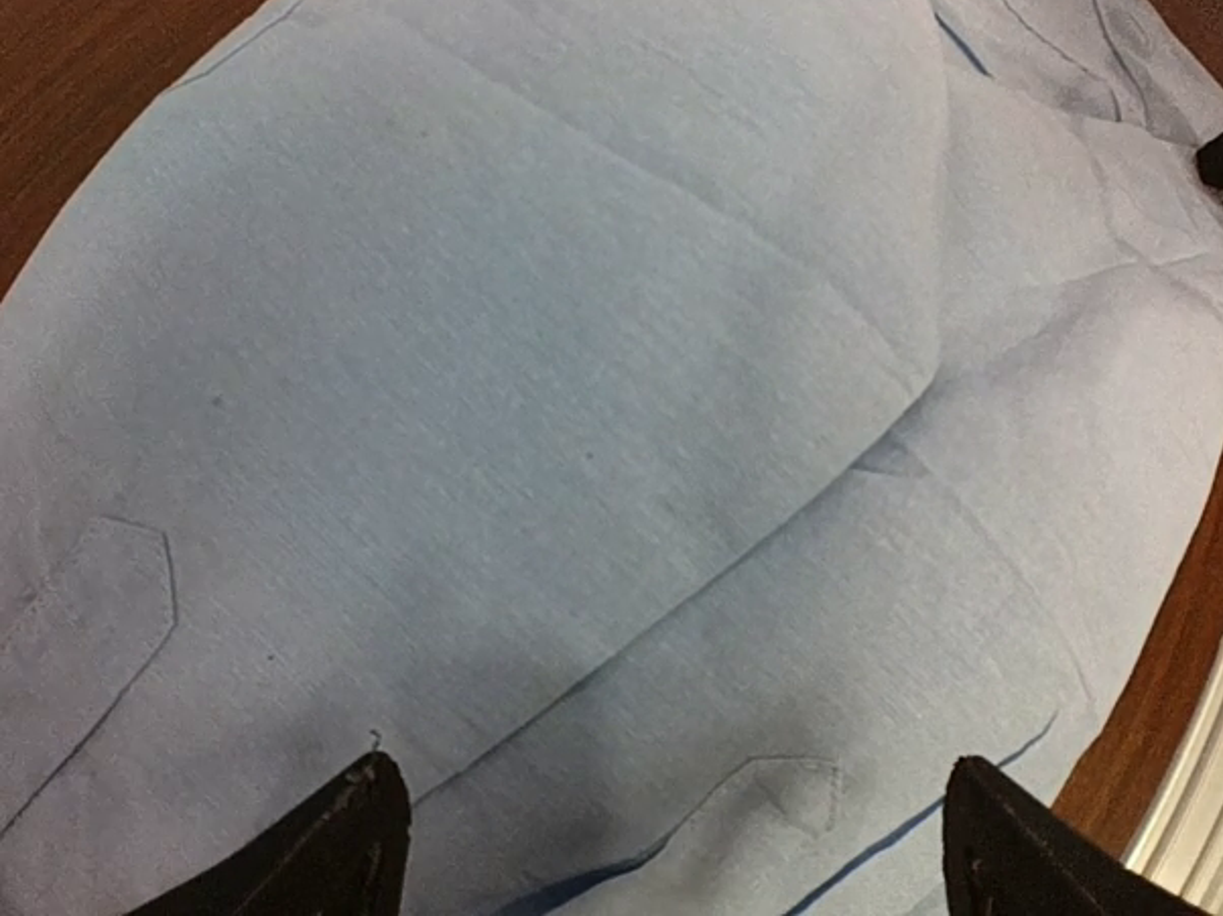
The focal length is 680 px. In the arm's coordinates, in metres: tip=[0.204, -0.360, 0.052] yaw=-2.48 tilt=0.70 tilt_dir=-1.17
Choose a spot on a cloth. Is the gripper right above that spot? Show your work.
Cloth: at (642, 382)
Spot straight below the gripper: (646, 770)
Gap right in the picture ~ -0.001 m
Gap up in the picture ~ 0.074 m
Picture right, in the arm's axes = (cos(yaw), sin(yaw)) = (cos(-2.48), sin(-2.48)) = (-0.789, -0.614)
Picture up, in the arm's axes = (-sin(yaw), cos(yaw)) = (0.614, -0.789)
Move = gap right * picture right + gap up * picture up = -0.001 * (-0.789, -0.614) + 0.074 * (0.614, -0.789) = (0.046, -0.058) m
Target = tip + move = (0.204, -0.360) + (0.046, -0.058) = (0.250, -0.418) m
Distance to move = sqrt(0.046**2 + (-0.058)**2) = 0.074 m
Lined up (within 0.02 m)? 0.074 >= 0.02, so no
